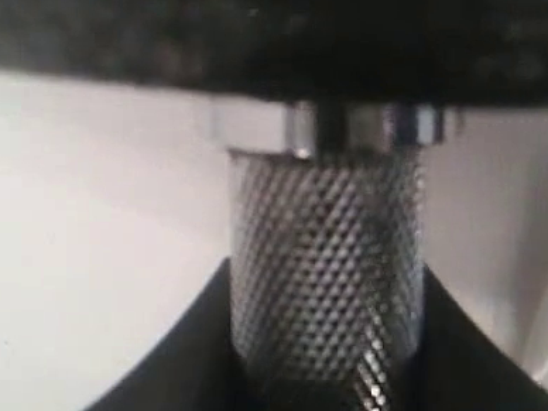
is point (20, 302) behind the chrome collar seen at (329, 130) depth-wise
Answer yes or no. yes
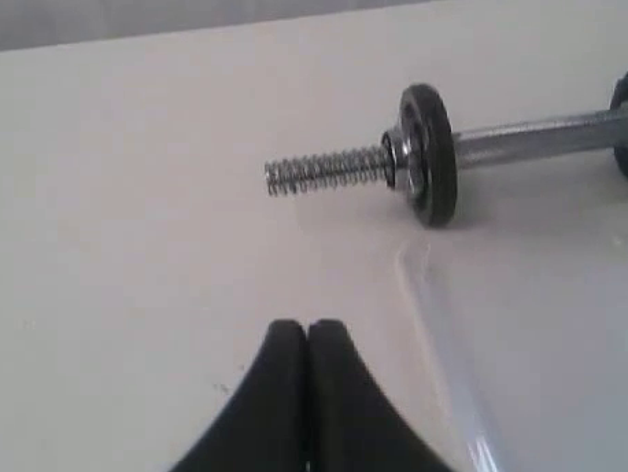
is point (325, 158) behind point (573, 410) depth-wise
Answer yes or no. yes
